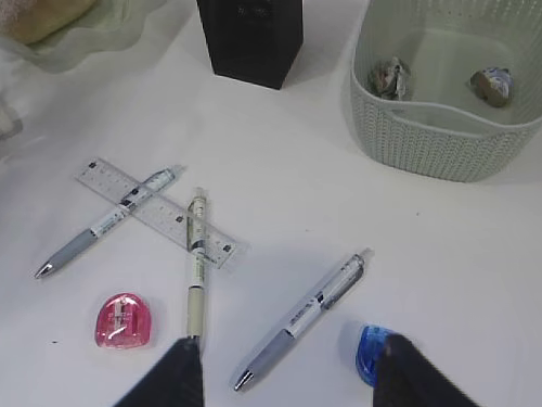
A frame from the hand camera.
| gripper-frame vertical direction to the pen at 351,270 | Down. |
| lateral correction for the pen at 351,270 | Right 57 millimeters. |
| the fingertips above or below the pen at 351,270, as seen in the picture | Below. |
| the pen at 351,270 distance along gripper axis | 266 millimeters. |
